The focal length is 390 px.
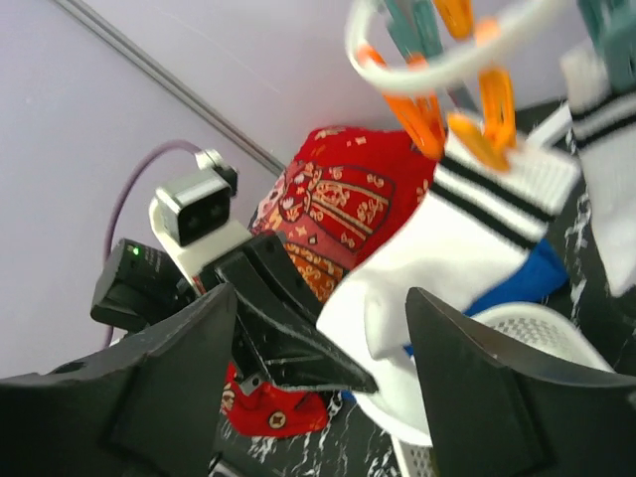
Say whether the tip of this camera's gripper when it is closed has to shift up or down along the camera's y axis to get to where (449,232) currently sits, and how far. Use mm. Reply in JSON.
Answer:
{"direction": "up", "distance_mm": 26}

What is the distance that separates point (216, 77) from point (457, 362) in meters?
0.906

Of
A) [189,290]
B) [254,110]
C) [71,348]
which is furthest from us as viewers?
[254,110]

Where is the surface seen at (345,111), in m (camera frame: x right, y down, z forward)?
(0.050, -0.281, 0.835)

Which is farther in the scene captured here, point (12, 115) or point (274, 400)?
point (12, 115)

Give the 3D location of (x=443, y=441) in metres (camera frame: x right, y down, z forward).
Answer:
(0.032, 0.052, 0.101)

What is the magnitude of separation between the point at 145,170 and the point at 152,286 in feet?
2.241

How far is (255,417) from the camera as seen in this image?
676 mm

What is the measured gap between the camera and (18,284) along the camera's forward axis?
0.722 metres

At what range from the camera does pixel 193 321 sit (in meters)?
0.103

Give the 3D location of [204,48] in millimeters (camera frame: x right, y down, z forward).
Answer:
(-241, -398, 790)

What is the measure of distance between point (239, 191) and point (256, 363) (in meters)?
0.835

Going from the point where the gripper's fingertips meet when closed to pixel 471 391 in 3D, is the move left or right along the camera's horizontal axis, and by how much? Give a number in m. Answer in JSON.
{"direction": "right", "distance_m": 0.033}

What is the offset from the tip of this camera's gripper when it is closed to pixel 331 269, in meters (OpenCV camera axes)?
(0.018, 0.027, 0.516)

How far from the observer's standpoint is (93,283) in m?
0.807

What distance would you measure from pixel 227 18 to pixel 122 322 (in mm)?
621

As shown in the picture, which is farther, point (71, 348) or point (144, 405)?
point (71, 348)

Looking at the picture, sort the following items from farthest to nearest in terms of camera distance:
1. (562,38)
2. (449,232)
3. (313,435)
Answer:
(313,435)
(562,38)
(449,232)

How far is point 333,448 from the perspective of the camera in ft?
2.007

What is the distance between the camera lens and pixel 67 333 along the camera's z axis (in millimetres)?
770

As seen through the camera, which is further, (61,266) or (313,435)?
(61,266)

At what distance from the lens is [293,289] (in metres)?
0.261

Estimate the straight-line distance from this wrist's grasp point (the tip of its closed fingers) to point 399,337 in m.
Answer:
0.088

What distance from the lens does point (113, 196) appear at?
0.839m

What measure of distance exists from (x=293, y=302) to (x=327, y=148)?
0.531 m

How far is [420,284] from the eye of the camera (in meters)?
0.226

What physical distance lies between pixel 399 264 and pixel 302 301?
0.225 feet
